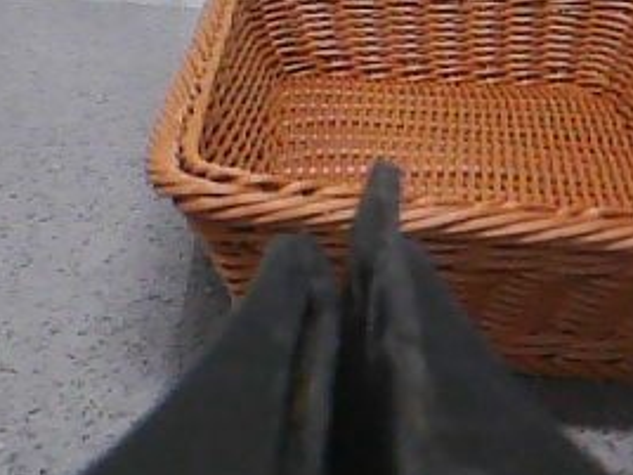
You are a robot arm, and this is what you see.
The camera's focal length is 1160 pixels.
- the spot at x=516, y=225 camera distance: 30.4 centimetres
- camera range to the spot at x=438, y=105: 57.4 centimetres
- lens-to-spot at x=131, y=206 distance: 46.4 centimetres
